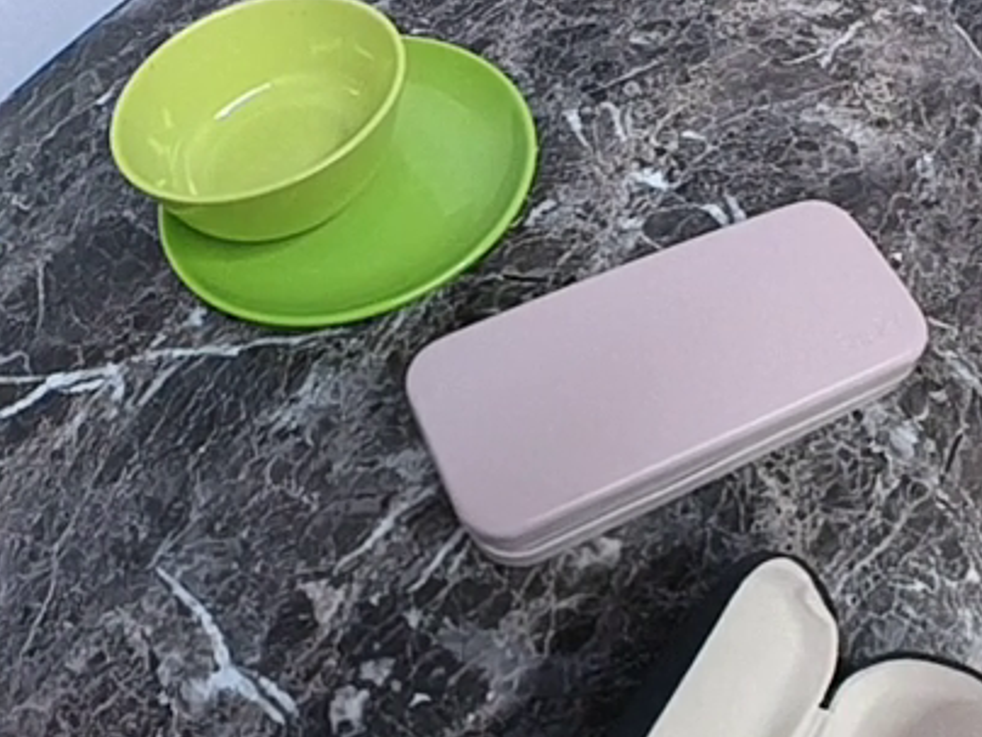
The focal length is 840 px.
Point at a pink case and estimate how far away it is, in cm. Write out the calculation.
Location: (574, 412)
Opposite edges: (624, 266), (715, 475)
Apparent size = √((715 - 624)² + (475 - 266)²) = 228 px
Physical size ≈ 7.2 cm
Depth = focal length · physical size / apparent size = 840 · 7.2 / 228 = 26.5 cm
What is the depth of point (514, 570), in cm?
25.8
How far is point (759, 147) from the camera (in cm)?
31.0
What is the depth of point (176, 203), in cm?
25.5
